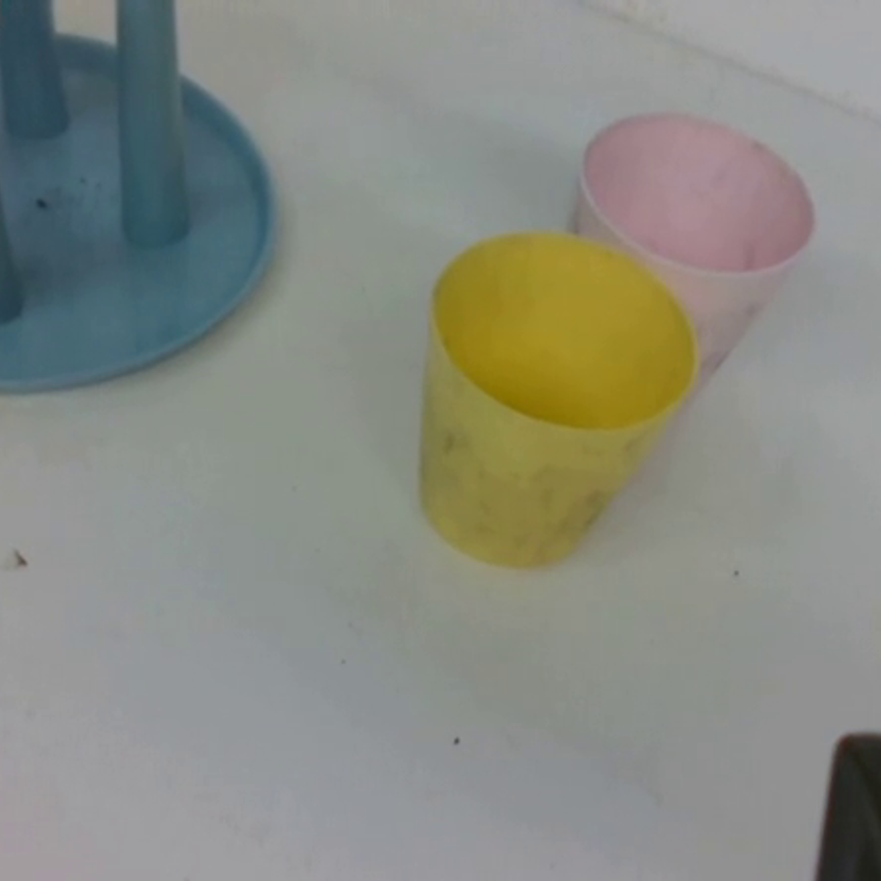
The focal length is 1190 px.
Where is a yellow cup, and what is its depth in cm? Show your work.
Position in the image: (554, 396)
Opposite edges: (540, 565), (574, 235)
Span in the image = √((574 − 540)² + (565 − 235)²) = 332 px
Physical span ≈ 10.2 cm
Depth = focal length × physical span ÷ span in the image = 1190 × 10.2 ÷ 332 = 36.6 cm
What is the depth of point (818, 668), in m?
0.384
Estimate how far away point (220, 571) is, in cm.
36.5
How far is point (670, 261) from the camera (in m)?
0.355
